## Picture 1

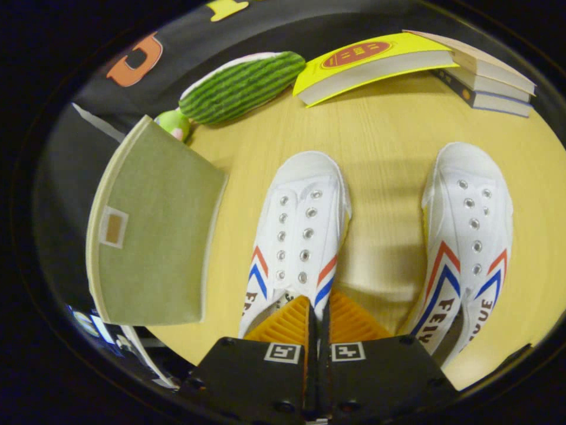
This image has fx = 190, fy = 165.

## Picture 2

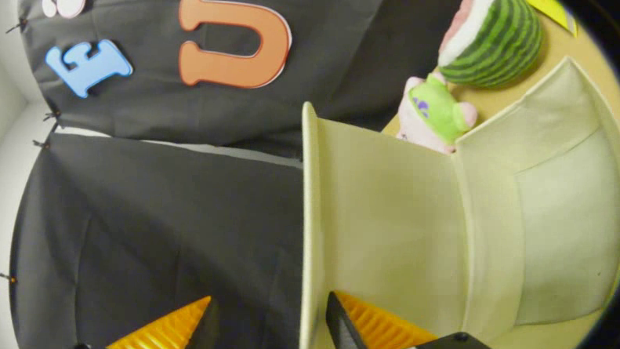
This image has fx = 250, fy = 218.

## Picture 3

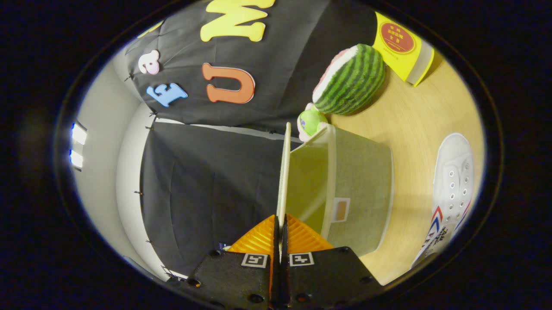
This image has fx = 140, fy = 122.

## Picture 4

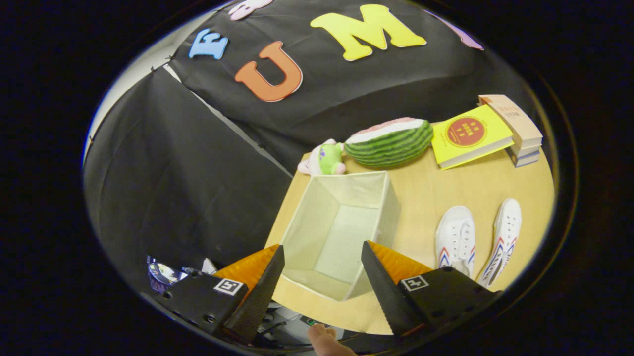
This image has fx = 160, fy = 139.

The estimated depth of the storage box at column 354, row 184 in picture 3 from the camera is eighteen centimetres.
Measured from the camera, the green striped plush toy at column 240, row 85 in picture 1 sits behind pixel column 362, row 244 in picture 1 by ten centimetres.
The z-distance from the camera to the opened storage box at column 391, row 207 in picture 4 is thirty centimetres.
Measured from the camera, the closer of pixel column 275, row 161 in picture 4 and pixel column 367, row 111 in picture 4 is pixel column 367, row 111 in picture 4.
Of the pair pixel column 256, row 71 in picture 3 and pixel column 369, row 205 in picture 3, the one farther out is pixel column 256, row 71 in picture 3.
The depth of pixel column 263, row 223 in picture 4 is ninety-three centimetres.
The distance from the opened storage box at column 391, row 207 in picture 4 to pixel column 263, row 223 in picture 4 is eighty-five centimetres.
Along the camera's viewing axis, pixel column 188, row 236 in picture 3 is sixty-nine centimetres out.
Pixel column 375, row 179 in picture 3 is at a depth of twenty centimetres.
